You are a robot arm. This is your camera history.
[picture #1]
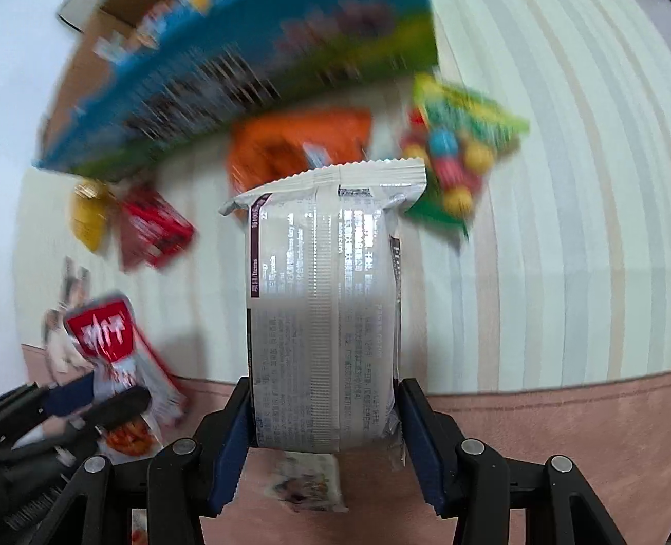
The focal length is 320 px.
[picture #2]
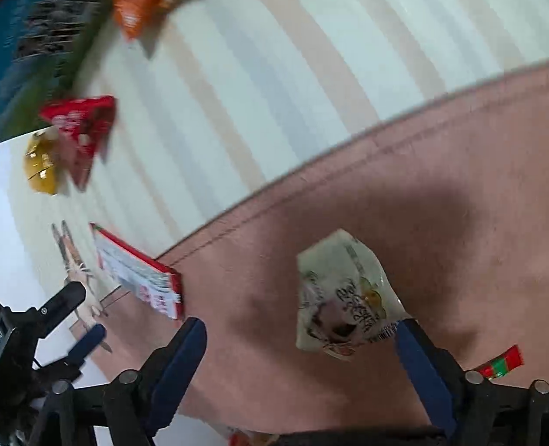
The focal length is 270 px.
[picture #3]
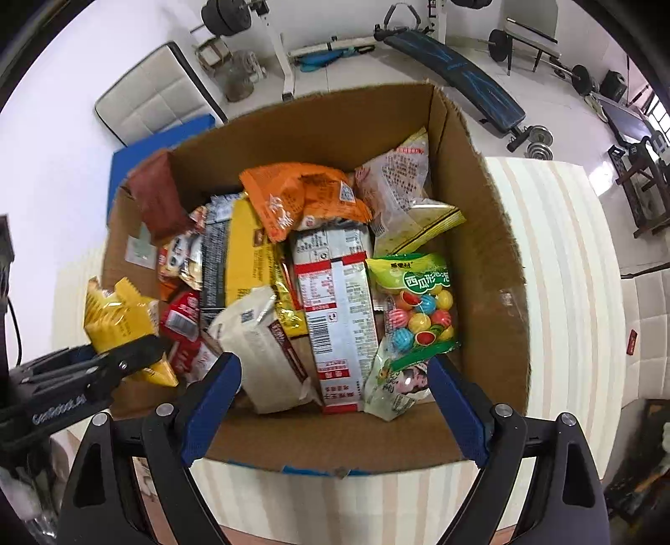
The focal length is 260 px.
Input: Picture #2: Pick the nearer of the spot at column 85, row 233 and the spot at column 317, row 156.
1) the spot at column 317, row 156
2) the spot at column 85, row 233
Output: 1)
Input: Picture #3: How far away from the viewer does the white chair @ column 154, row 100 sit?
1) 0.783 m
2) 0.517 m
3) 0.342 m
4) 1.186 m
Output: 2)
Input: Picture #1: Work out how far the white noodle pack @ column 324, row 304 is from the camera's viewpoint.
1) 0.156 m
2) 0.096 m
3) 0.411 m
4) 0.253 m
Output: 2)
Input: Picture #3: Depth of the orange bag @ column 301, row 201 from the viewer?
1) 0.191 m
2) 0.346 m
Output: 1)
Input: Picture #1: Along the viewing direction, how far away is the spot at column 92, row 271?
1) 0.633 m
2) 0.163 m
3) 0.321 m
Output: 3)
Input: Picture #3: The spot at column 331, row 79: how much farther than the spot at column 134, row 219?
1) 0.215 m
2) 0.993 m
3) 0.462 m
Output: 2)
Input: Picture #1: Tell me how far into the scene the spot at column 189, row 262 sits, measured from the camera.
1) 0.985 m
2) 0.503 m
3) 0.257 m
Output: 3)
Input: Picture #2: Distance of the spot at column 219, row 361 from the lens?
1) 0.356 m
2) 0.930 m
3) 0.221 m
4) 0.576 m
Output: 3)
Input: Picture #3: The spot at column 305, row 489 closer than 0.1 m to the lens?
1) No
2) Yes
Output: 1)
